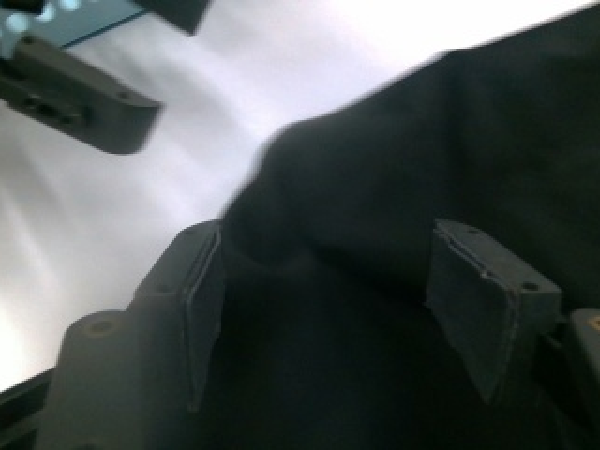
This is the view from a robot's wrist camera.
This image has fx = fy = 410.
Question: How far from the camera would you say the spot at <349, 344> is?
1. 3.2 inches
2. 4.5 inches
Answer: 2

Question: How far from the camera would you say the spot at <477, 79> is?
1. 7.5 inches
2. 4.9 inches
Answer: 1

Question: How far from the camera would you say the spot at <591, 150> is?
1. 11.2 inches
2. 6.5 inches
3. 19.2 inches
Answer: 2

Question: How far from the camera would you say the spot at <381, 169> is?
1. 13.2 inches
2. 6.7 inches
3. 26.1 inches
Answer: 2

